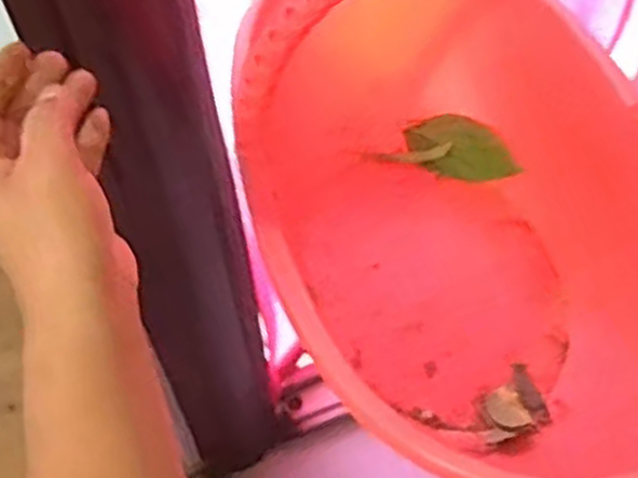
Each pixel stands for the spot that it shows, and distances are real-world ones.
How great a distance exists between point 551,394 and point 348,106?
33.2 cm

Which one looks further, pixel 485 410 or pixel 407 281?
pixel 407 281

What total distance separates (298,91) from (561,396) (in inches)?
14.54

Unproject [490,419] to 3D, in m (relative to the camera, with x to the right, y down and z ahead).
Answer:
(0.133, 0.140, 0.636)

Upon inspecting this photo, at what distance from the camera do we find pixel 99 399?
35.6cm

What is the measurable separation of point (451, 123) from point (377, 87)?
80 mm

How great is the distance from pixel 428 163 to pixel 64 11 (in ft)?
1.18

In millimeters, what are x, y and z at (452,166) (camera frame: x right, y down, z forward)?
(129, -70, 793)

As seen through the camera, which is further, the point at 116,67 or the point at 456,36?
the point at 456,36

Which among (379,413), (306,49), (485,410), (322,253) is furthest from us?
(306,49)

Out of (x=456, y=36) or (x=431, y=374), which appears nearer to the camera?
(x=431, y=374)

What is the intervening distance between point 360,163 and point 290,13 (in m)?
0.36

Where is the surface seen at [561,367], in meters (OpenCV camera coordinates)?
(0.200, 0.106, 0.671)

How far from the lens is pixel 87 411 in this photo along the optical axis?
35.3 centimetres

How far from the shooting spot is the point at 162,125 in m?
0.80

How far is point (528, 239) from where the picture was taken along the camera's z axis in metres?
0.76

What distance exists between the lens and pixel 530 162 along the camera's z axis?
77.0 cm

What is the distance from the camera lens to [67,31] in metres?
0.62

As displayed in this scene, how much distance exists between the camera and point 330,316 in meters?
0.68

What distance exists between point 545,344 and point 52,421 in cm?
45.3

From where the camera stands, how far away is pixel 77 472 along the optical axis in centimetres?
34.7

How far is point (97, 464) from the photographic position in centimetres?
35.1

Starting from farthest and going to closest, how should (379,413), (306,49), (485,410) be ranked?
(306,49) > (485,410) > (379,413)
